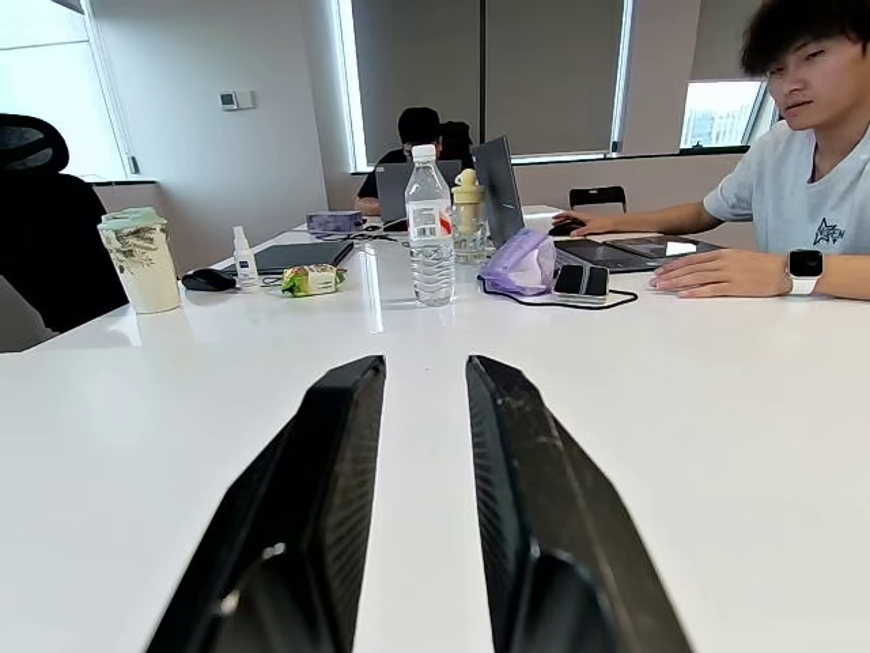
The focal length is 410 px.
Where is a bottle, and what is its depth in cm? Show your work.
Pixel: (427, 193)
Opposite edges: (424, 145), (434, 305)
Span in the image = sqrt((434 - 424)**2 + (305 - 145)**2) = 160 px
Real span ~ 21.5 cm
Depth = focal length * real span / span in the image = 410 * 21.5 / 160 = 55.1 cm
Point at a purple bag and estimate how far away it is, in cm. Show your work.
Pixel: (521, 268)
Opposite edges: (493, 257), (554, 266)
Span in the image = sqrt((554 - 493)**2 + (266 - 257)**2) = 62 px
Real span ~ 10.0 cm
Depth = focal length * real span / span in the image = 410 * 10.0 / 62 = 66.1 cm
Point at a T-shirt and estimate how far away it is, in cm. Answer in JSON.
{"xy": [795, 214], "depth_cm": 74.8}
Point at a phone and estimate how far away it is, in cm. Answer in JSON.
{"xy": [585, 285], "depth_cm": 61.8}
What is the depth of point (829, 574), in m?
0.200
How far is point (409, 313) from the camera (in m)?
0.608
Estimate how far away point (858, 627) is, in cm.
17.5
